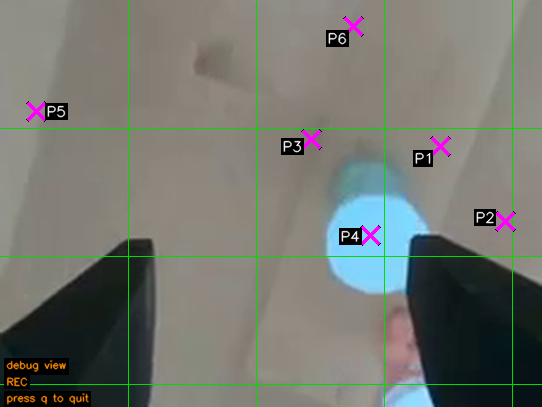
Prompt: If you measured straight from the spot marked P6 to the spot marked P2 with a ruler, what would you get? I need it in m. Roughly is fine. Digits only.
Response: 0.08

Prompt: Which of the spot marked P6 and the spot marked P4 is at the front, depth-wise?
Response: spot marked P4

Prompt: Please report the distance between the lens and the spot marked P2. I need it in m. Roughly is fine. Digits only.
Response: 0.25

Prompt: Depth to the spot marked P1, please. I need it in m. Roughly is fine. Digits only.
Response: 0.25

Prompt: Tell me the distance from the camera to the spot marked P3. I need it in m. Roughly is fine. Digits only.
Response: 0.25

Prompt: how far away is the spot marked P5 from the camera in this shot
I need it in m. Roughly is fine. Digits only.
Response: 0.26

